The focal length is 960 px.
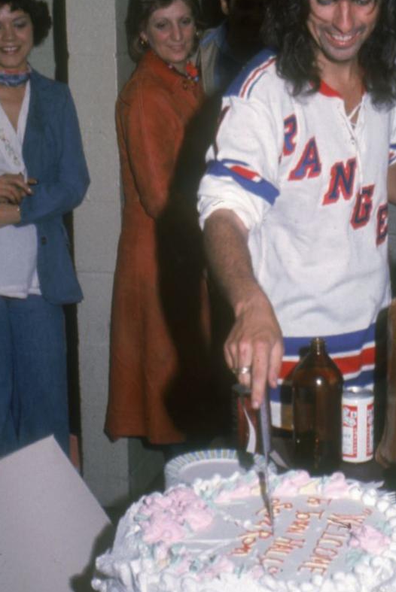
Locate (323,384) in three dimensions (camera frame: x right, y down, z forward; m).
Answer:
(0.22, 0.16, 1.70)

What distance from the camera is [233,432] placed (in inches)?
73.9

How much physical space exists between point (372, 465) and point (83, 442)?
1962mm

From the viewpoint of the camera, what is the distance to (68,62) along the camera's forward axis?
10.9 ft

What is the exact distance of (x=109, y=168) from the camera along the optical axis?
10.8 feet

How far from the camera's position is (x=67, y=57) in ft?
11.0

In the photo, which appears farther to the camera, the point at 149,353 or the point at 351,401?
the point at 149,353

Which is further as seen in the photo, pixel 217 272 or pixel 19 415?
pixel 19 415

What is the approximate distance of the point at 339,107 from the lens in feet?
6.13

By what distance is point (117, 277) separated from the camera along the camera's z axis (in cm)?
331

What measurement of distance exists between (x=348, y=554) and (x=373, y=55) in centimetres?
110

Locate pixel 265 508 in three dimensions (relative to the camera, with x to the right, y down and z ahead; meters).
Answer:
(0.10, 0.31, 1.42)

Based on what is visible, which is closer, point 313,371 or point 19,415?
point 313,371

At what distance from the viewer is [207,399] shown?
136 inches

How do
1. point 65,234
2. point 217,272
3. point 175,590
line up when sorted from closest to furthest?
1. point 175,590
2. point 217,272
3. point 65,234

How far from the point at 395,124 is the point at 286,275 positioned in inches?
17.9

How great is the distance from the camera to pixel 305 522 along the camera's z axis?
53.9 inches

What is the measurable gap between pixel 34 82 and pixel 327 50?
1633 millimetres

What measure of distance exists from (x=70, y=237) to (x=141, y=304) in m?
0.54

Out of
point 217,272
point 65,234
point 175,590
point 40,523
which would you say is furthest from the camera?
point 65,234

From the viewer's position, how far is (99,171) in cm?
332

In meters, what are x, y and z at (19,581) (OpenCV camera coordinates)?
(-0.31, 0.50, 1.73)

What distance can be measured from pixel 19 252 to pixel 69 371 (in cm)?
82
